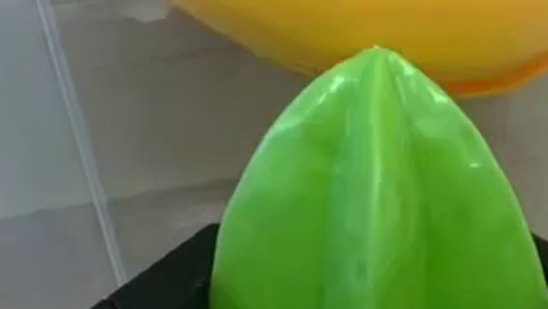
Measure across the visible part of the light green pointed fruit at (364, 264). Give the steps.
Actual size ≈ 4.3 cm
Opposite edges: (216, 264), (539, 264)
Size in the image = 539 - 216 = 323 px
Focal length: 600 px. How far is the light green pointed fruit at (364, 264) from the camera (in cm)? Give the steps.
Distance = focal length · actual size / size in the image = 600 · 4.3 / 323 = 8.0 cm
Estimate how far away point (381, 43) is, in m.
0.093
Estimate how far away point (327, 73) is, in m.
0.087
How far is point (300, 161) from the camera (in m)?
0.083
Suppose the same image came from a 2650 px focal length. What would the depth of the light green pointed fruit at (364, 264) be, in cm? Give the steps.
Distance = focal length · actual size / size in the image = 2650 · 4.3 / 323 = 35.3 cm
